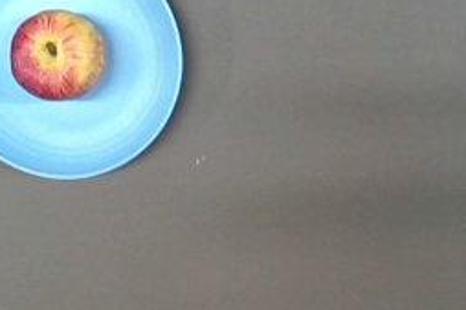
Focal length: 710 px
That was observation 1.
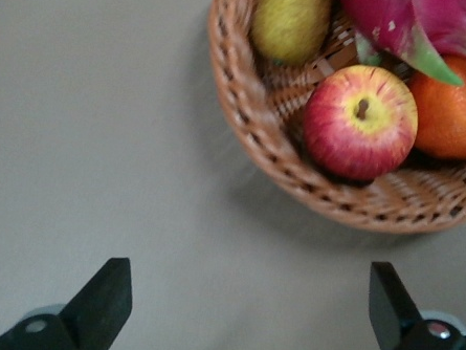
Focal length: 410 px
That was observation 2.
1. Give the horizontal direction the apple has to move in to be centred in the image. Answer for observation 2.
Left
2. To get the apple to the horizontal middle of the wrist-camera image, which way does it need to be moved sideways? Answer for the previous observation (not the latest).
Right
